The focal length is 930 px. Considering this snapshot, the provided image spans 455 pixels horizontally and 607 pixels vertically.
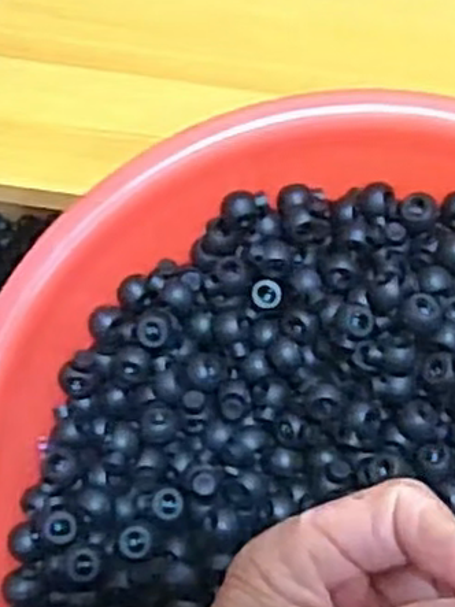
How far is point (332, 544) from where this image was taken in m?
0.249

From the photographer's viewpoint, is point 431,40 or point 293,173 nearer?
point 293,173

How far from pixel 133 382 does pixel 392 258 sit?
13.3cm

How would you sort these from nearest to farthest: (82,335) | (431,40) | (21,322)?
(21,322) < (82,335) < (431,40)

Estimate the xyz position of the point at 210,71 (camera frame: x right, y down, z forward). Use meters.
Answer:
(-0.010, -0.142, 0.580)

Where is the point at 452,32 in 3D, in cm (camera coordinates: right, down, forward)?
(14.3, -17.2, 59.1)

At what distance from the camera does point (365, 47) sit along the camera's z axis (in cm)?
59.4

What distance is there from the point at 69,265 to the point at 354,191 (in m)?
0.140

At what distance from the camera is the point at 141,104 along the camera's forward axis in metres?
0.537

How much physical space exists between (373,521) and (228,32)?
41.7 cm

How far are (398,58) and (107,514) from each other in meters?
0.349

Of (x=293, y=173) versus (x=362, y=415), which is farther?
(x=293, y=173)

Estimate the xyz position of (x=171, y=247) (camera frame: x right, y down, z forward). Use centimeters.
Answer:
(-2.6, -2.7, 44.8)

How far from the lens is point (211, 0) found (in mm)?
601

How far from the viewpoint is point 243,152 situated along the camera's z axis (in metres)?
0.435

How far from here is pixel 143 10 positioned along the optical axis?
23.15 inches

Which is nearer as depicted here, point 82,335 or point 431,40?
point 82,335

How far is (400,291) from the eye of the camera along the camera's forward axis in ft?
1.348

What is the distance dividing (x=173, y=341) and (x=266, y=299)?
1.88 inches

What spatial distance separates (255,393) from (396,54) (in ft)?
0.900

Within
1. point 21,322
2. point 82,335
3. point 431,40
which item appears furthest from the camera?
point 431,40

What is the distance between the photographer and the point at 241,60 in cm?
58.5

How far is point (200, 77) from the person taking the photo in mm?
577
